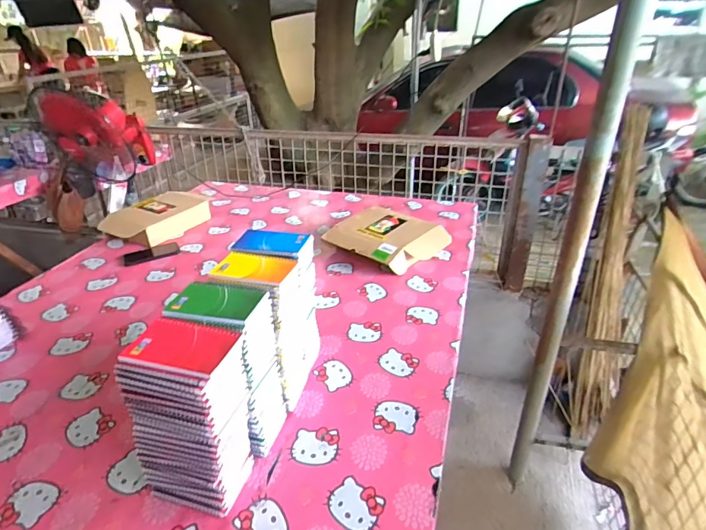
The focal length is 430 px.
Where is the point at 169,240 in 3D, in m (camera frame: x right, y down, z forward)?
(-0.640, -0.086, 1.491)

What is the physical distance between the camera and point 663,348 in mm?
1315

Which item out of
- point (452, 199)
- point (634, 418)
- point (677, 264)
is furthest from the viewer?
point (452, 199)

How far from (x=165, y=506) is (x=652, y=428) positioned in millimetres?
1420

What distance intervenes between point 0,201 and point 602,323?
2.888 metres

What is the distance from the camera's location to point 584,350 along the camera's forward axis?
5.522 ft

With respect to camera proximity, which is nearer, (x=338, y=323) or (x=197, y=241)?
(x=338, y=323)

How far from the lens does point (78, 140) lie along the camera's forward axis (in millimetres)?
1829

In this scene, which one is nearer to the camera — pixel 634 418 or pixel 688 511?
pixel 688 511

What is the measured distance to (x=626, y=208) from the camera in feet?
4.969

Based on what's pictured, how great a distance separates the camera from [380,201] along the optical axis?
70.31 inches

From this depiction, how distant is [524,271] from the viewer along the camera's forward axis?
1.899 meters

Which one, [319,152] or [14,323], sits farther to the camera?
[319,152]

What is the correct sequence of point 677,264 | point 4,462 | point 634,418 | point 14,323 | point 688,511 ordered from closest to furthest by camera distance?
point 4,462, point 14,323, point 688,511, point 677,264, point 634,418

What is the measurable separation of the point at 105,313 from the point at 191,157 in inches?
47.99

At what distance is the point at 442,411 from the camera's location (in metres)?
0.818

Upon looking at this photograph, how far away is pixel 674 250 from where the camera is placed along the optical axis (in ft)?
4.234

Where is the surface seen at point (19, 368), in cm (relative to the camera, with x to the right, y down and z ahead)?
(-74.7, 23.2, 95.7)

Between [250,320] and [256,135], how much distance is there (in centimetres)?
152.3

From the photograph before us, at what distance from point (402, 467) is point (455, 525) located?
1.050 metres

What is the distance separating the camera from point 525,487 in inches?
66.32

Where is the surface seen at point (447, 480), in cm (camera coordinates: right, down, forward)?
(37.5, 85.4, 169.6)

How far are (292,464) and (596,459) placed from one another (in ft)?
4.403
